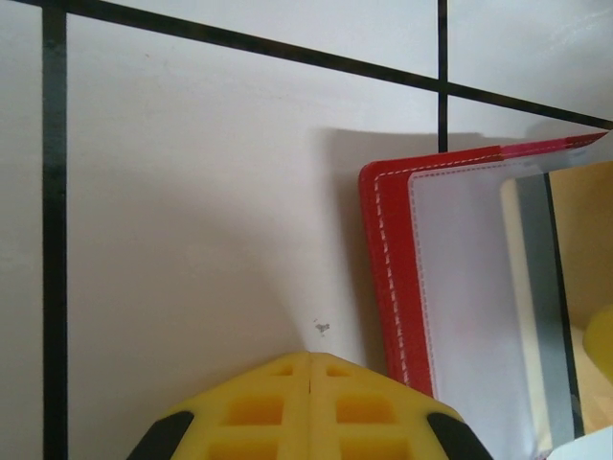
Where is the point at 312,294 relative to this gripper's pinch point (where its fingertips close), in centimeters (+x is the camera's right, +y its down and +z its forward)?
(0.1, -1.8, 0.2)

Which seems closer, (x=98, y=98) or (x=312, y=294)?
(x=98, y=98)

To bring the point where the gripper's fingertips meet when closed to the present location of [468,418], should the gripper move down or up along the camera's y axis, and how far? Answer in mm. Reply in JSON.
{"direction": "down", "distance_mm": 20}

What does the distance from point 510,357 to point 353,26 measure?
10.8 cm

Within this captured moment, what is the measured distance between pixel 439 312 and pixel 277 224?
5.1 centimetres

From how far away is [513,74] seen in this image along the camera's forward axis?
129mm

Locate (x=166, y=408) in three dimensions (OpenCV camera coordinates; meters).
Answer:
(-0.030, 0.038, 0.080)

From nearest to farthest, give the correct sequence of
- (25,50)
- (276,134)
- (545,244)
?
(25,50)
(276,134)
(545,244)

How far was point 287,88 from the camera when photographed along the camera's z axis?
92mm

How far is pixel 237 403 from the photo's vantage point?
0.230 feet

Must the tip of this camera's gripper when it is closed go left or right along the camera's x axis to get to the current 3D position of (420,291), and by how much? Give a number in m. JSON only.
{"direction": "right", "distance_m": 0.029}

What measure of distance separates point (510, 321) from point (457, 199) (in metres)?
0.04

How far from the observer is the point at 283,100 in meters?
0.09

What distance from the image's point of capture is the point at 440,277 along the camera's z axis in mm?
104

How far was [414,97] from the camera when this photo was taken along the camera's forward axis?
0.360 ft

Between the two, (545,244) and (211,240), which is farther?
(545,244)

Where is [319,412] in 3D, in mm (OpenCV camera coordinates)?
(2, 30, 64)

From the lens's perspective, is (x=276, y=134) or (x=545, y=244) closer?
(x=276, y=134)

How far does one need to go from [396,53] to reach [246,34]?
44 millimetres

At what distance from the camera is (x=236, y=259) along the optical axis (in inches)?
3.41

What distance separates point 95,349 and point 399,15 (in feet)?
0.37

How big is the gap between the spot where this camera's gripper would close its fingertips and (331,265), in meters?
0.03

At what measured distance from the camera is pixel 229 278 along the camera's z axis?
8.6 cm

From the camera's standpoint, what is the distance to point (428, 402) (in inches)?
2.61

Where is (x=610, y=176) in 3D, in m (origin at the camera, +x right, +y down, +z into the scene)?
(0.090, -0.016, 0.110)

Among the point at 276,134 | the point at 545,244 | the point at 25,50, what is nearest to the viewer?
the point at 25,50
